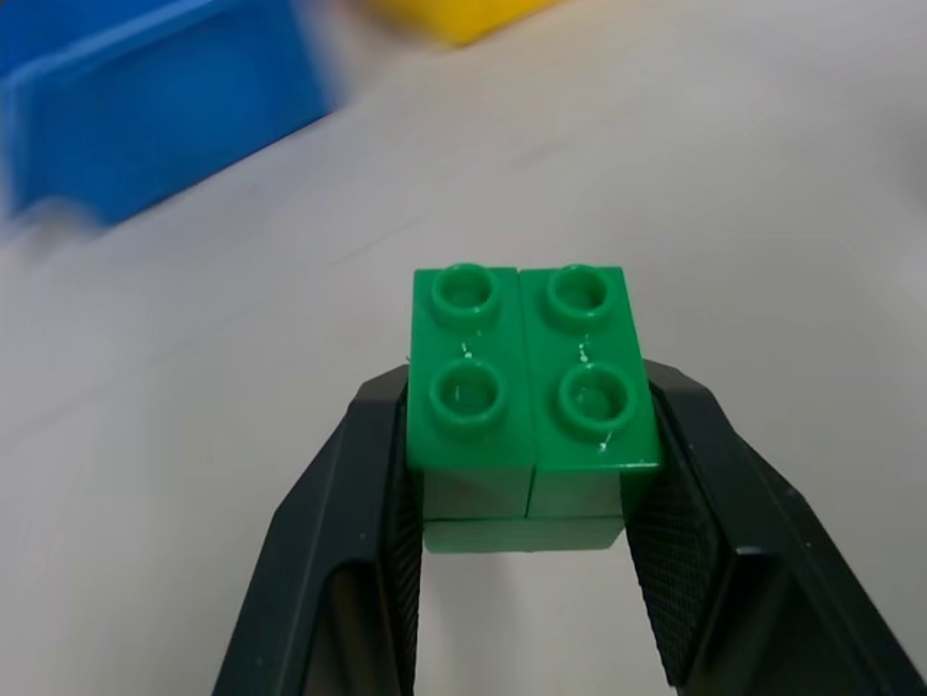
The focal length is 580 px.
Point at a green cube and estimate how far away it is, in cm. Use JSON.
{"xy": [471, 456], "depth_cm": 6.9}
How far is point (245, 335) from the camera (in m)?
0.244
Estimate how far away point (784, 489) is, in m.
0.062
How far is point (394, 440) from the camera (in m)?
0.070
